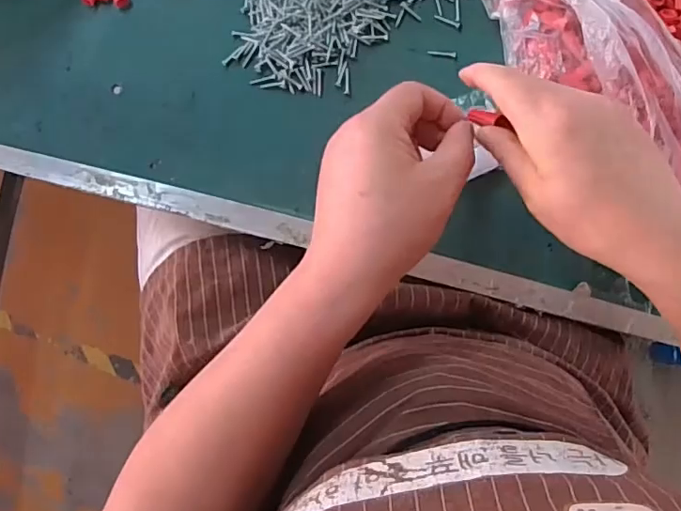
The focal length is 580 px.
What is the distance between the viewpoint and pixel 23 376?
123.3 cm

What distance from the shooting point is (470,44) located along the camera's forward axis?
41.4 cm

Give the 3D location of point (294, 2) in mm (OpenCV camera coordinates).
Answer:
(-37, -190, 408)

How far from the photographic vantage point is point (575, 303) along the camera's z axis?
0.419 m

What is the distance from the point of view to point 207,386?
0.286 m

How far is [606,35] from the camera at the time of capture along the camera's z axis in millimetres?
332

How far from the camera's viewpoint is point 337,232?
0.937ft

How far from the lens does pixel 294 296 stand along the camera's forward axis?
28.1 centimetres

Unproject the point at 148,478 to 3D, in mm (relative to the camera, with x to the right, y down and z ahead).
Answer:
(-103, 115, 278)

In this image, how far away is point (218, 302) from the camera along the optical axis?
437mm

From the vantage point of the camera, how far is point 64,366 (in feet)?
4.077

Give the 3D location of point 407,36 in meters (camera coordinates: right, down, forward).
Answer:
(0.048, -0.166, 0.414)
